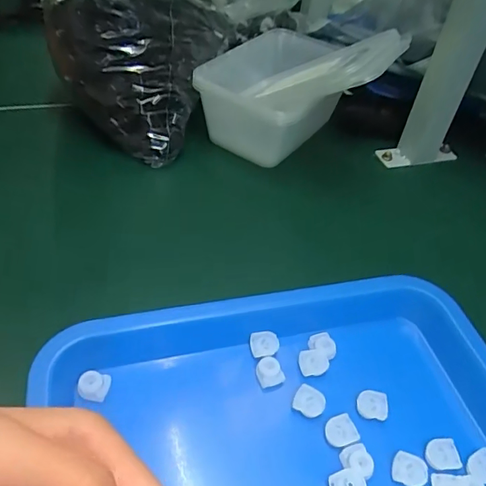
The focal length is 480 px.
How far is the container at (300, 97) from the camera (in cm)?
48.9
